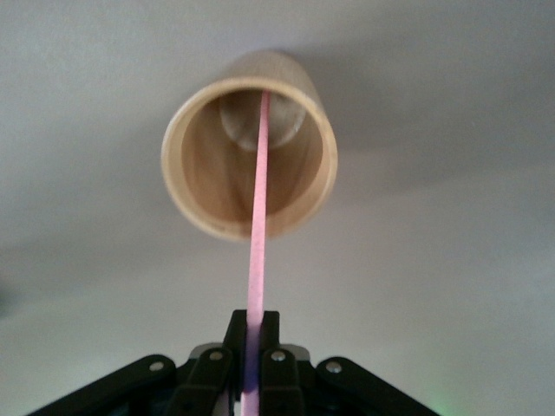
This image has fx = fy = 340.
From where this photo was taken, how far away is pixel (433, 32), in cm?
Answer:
23.5 centimeters
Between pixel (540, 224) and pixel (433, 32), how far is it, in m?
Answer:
0.212 meters
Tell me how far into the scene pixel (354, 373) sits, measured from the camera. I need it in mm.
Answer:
107 millimeters
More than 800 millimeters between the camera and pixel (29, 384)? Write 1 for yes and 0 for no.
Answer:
0
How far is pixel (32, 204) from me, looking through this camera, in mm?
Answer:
312 millimeters
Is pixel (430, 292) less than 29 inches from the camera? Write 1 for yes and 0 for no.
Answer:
1
